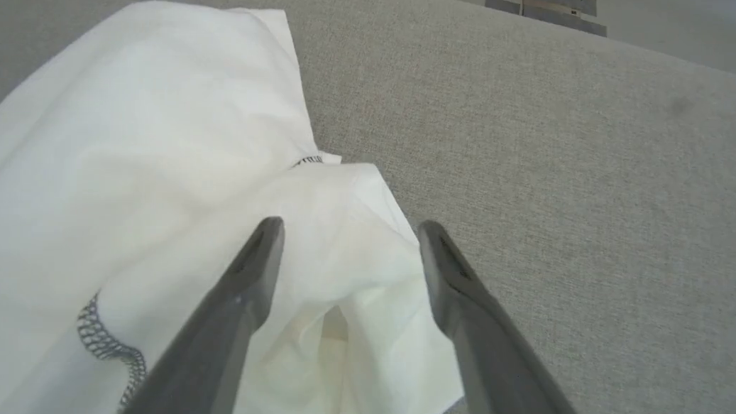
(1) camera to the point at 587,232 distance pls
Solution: 20.2 cm
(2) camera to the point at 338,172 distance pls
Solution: 13.2 cm
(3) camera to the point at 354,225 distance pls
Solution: 12.3 cm
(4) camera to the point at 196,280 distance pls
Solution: 10.4 cm
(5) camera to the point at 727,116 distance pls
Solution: 24.5 cm
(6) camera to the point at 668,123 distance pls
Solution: 23.4 cm
